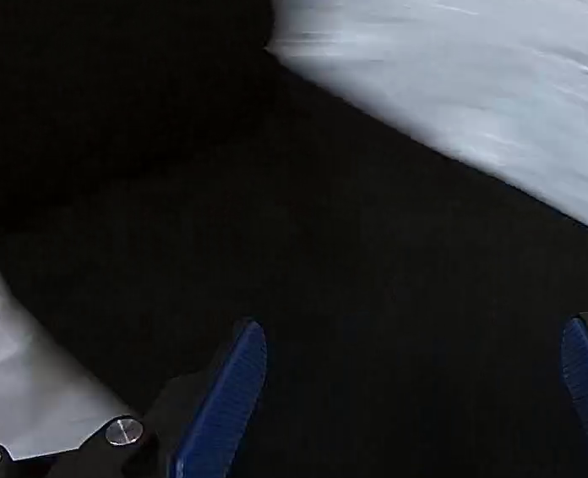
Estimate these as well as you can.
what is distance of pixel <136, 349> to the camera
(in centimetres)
23.2 centimetres
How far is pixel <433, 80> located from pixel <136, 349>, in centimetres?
26.7 centimetres
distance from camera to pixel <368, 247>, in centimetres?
25.7 centimetres
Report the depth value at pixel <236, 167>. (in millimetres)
298 millimetres
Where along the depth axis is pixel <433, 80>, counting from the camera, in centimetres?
35.4 centimetres
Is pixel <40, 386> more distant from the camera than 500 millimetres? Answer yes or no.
no
